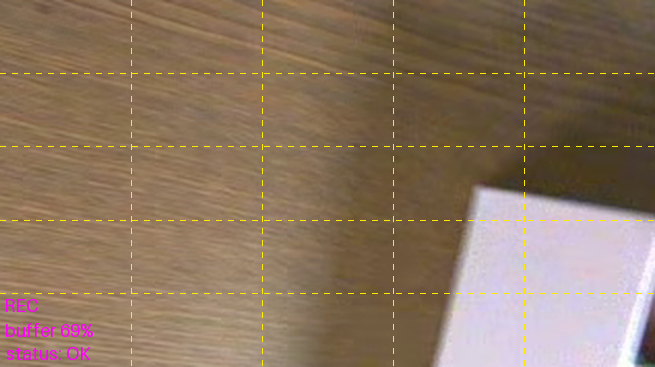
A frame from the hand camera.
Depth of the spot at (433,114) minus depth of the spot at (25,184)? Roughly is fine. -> Along the viewing axis, the spot at (433,114) lies beyond the spot at (25,184) by 5cm.
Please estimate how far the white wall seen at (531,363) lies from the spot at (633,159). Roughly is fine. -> From the white wall seen at (531,363) to the spot at (633,159) it is 12cm.
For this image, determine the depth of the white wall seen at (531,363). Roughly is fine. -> The white wall seen at (531,363) has a depth from the camera of 25cm.
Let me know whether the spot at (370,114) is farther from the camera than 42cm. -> no
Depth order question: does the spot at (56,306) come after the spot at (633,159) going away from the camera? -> no
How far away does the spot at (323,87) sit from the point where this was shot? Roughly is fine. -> The camera sees the spot at (323,87) at a depth of 27cm.
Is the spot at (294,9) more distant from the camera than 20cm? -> yes
